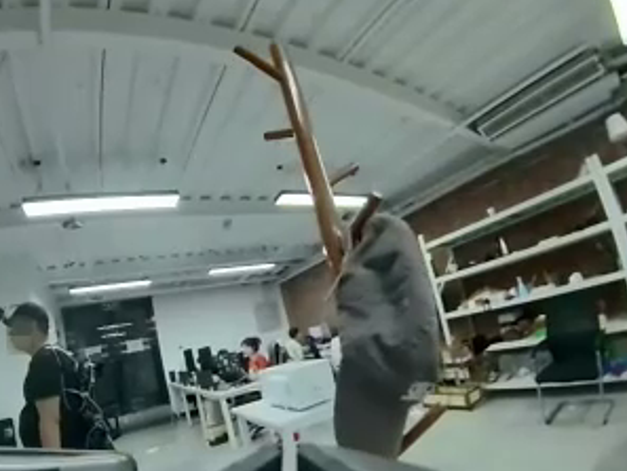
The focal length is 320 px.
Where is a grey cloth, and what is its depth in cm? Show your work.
Location: (389, 315)
Edge pixels: (340, 335), (435, 336)
Apparent span = sqrt((435 - 340)**2 + (336 - 335)**2) = 95 px
Physical span ~ 9.3 cm
Depth = focal length * physical span / apparent span = 320 * 9.3 / 95 = 31.3 cm
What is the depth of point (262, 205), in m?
3.653
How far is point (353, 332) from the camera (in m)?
0.316
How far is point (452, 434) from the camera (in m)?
2.424
